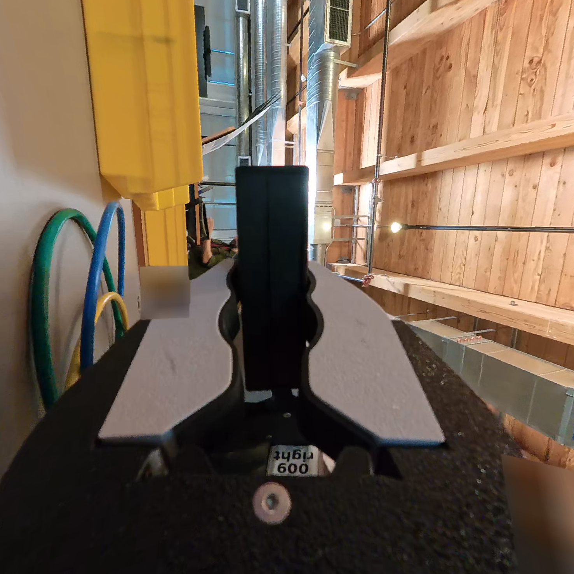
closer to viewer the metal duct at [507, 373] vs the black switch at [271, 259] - the black switch
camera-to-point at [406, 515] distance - 4.8 cm
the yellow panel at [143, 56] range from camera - 30.9 cm
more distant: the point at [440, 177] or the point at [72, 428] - the point at [440, 177]
